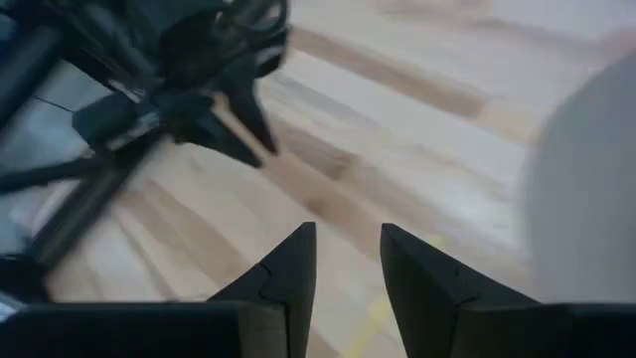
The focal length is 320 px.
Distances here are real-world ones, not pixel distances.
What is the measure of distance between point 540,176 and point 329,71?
273 mm

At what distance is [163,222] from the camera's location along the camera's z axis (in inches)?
17.20

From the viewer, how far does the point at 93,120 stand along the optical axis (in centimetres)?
21.1

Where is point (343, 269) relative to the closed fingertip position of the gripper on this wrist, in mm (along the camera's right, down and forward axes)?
(15, 72, 220)

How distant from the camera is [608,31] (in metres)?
0.322

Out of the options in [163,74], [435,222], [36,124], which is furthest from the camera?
[36,124]

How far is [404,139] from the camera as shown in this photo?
0.358 m

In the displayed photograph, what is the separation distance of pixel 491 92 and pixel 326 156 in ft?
0.625

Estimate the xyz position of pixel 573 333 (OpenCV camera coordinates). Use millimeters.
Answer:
(29, 17, 36)

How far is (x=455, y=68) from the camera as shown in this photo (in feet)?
1.207

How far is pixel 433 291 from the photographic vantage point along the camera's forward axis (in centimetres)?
6.8

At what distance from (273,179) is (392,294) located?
31.7 cm

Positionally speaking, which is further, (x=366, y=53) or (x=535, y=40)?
(x=366, y=53)

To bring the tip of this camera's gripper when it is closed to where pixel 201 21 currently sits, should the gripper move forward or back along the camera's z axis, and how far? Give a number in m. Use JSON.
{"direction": "forward", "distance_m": 0.137}

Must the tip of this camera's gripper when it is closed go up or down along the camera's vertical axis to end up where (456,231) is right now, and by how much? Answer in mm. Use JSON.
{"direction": "down", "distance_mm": 29}

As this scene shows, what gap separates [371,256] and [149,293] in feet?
0.927

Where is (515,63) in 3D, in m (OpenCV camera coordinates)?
(0.211, -0.126, 0.345)

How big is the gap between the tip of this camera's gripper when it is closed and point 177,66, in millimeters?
207

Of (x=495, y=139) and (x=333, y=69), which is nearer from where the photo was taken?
(x=495, y=139)

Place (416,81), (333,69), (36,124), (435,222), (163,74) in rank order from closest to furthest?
(163,74), (435,222), (416,81), (333,69), (36,124)

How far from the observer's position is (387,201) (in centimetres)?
33.9

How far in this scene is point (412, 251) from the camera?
0.082 metres

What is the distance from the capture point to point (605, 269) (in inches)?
10.01

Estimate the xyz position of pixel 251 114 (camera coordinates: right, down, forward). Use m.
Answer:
(-0.053, -0.053, 0.261)

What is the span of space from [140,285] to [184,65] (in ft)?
0.997

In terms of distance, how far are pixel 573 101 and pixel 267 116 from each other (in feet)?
1.118

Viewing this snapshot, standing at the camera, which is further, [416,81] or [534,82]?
[416,81]
